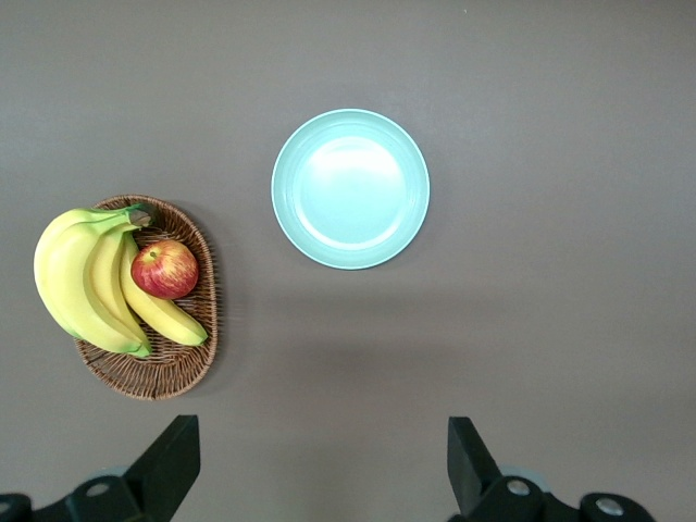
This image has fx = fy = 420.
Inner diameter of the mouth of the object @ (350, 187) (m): 0.18
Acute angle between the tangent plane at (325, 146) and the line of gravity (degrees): 86
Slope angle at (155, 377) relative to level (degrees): 27
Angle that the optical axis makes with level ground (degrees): 81
